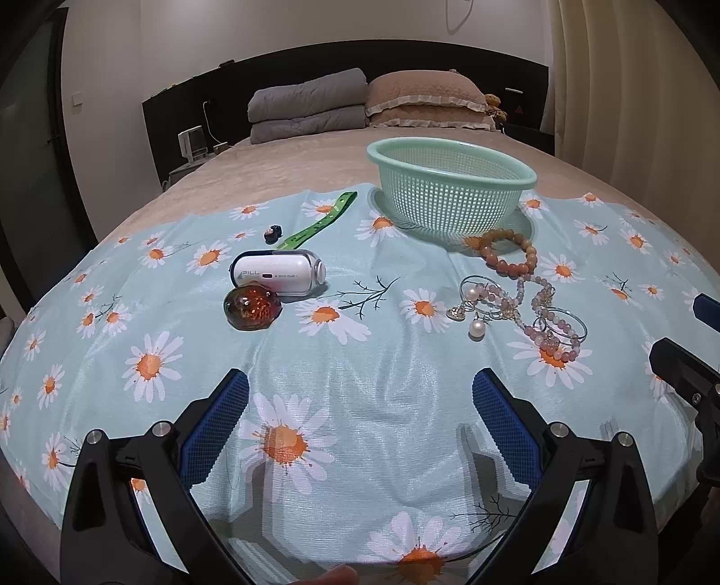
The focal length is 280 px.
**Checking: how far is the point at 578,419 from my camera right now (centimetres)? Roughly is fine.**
11 cm.

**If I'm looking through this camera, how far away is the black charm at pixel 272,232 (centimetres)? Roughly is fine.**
30 cm.

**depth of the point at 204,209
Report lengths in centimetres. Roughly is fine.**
43 cm.

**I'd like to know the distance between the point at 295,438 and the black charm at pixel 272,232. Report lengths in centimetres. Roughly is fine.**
23 cm.

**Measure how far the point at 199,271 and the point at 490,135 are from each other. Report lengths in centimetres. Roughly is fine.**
128 cm.

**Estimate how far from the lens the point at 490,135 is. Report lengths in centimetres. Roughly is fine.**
101 cm.

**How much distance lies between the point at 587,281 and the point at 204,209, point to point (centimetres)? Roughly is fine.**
58 cm.

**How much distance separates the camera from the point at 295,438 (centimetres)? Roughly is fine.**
13 cm.

